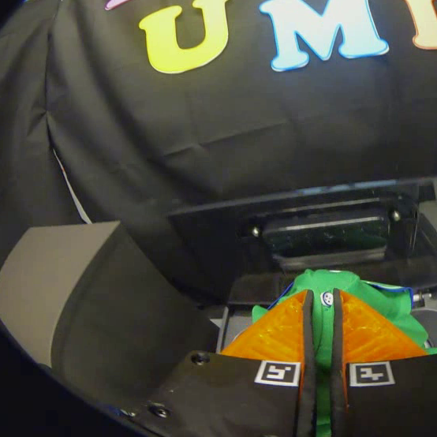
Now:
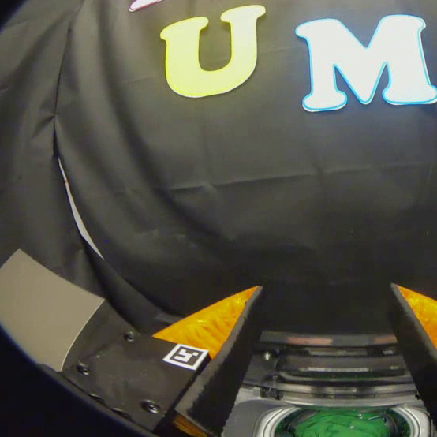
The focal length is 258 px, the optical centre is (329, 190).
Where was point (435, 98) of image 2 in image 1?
[385, 49]
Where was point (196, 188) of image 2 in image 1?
[186, 151]
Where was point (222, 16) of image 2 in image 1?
[194, 3]
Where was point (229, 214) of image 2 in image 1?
[218, 169]
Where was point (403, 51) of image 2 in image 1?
[354, 14]
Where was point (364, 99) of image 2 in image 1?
[324, 56]
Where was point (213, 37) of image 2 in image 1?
[187, 21]
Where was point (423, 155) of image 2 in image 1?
[381, 98]
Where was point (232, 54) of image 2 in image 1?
[206, 33]
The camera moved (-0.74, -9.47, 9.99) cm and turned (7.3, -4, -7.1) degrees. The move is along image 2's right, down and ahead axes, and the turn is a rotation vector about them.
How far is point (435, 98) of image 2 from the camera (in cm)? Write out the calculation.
In image 1: (385, 49)
Lens distortion: too large to triangulate
Depth ~ 61.4 cm
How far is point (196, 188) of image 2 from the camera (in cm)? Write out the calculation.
In image 1: (186, 151)
Lens distortion: too large to triangulate
Depth ~ 66.9 cm
